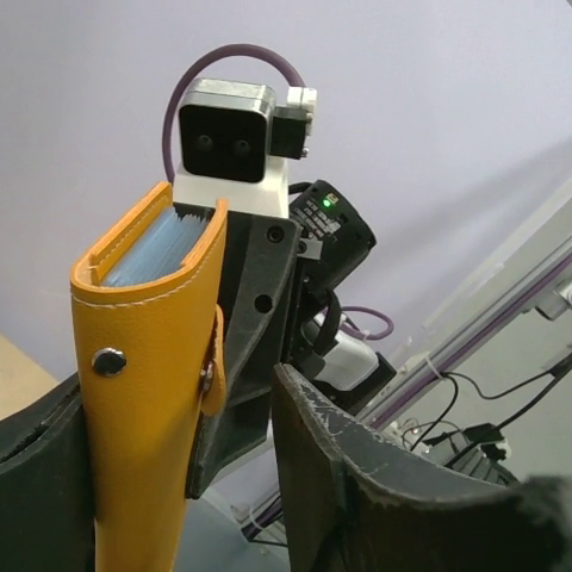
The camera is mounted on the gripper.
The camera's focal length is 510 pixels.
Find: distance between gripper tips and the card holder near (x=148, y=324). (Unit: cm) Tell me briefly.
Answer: The fingertips are 4.8 cm from the card holder near (x=148, y=324).
